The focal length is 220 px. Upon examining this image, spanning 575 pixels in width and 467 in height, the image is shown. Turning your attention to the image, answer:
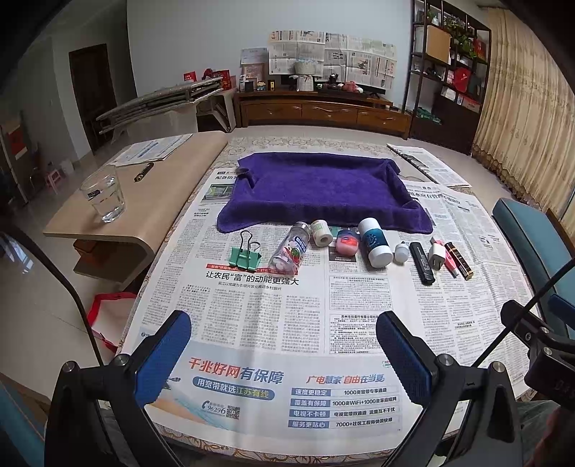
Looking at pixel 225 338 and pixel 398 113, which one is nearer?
pixel 225 338

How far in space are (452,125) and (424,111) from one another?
41.2cm

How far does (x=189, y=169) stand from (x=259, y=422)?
500 millimetres

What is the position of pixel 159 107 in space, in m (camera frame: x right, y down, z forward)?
(-0.813, -0.928, 1.051)

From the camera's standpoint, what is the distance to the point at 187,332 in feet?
0.332

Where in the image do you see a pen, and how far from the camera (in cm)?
[144, 171], 43.6 cm

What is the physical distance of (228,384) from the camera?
206mm

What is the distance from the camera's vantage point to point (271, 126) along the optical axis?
1.992 m

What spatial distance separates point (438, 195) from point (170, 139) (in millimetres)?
816

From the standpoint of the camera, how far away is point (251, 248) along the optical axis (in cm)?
34.0

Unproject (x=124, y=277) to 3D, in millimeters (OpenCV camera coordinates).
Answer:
(-374, 66, 420)

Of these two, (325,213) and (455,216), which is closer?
(325,213)

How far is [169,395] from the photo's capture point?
19.0 centimetres

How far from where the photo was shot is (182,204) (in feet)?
1.376

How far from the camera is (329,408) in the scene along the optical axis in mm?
187

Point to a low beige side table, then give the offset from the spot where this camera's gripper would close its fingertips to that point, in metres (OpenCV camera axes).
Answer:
[151, 201], offset (-0.255, -0.128, 0.234)

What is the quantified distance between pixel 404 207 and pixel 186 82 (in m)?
2.700

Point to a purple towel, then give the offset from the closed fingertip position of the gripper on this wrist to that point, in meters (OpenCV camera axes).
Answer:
[323,187], offset (0.083, -0.165, 0.314)

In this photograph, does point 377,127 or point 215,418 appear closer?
point 215,418

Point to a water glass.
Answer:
(103,194)

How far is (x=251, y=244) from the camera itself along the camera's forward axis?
13.60 inches
